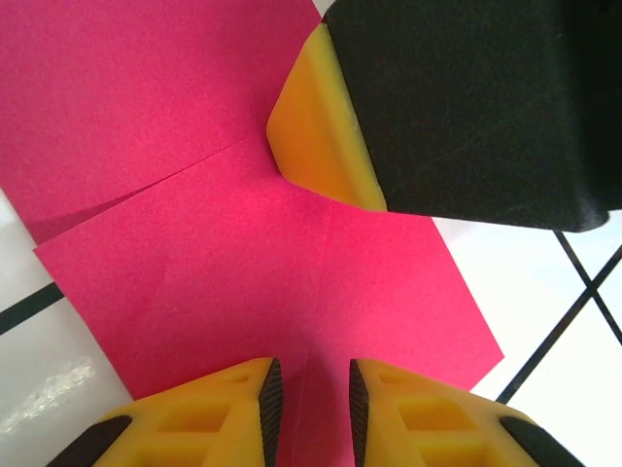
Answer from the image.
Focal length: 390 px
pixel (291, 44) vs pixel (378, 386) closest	pixel (378, 386)
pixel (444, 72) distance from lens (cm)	5.6
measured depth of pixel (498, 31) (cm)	4.9
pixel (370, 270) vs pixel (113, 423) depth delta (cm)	4.9
